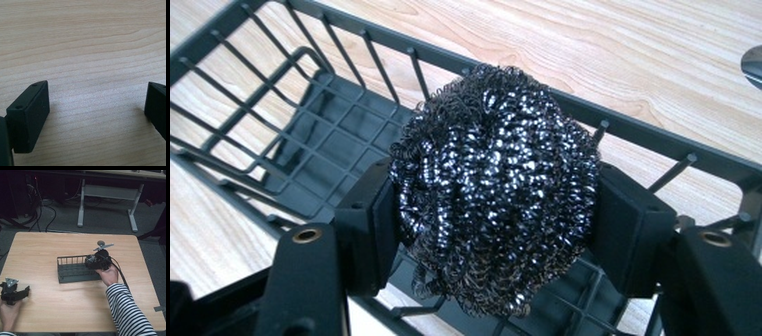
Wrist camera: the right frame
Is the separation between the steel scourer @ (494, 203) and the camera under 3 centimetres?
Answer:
No.
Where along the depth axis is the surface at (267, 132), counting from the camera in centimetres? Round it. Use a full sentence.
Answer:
From the viewpoint of this photo, the surface at (267, 132) is 25 centimetres away.
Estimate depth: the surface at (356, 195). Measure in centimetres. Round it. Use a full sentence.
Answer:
In camera coordinates, the surface at (356, 195) has a depth of 8 centimetres.
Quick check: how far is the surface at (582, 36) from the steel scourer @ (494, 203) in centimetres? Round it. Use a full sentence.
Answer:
The surface at (582, 36) and the steel scourer @ (494, 203) sit about 23 centimetres from each other.
